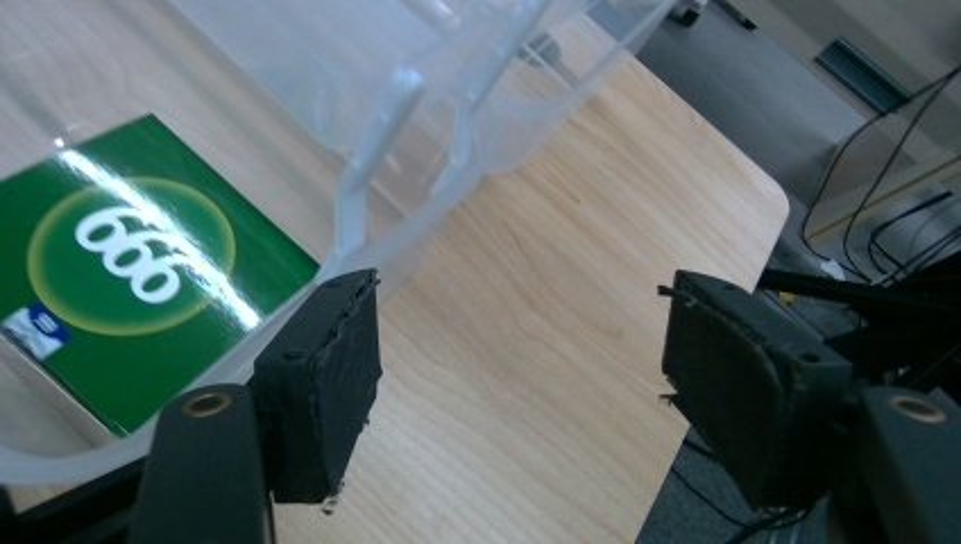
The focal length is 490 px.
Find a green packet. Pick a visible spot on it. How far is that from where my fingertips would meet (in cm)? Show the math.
Where the fingertips would meet: at (518, 309), depth ≈ 11.2 cm
Green packet: at (150, 266), depth ≈ 14.9 cm
Ahead = object depth - fingertip depth = 14.9 - 11.2 = 3.7 cm
Right of the fingertips ≈ -10.9 cm
Down from the fingertips ≈ -1.0 cm
Straight-line distance = √(ahead² + right² + down²) = √(3.7² + (-10.9)² + (-1.0)²) = 11.6 cm
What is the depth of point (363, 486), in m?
0.215
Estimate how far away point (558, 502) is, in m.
0.241
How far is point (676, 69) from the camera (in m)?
1.562
